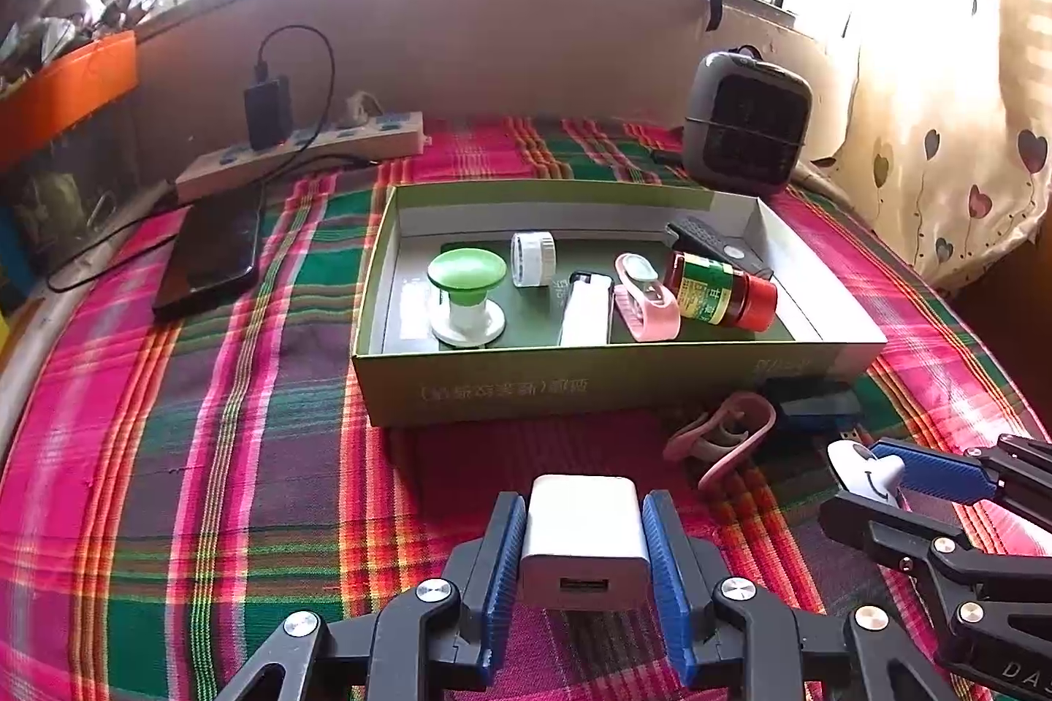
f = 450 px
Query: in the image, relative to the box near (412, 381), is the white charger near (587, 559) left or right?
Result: Right
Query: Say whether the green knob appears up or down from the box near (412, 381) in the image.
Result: Up
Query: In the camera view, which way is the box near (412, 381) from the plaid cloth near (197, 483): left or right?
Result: Right
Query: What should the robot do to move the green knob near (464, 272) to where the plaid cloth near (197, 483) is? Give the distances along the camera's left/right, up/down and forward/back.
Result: 104 mm left / 85 mm down / 48 mm back
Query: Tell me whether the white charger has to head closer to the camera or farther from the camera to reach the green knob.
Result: Farther
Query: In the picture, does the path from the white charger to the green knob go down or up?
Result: Up
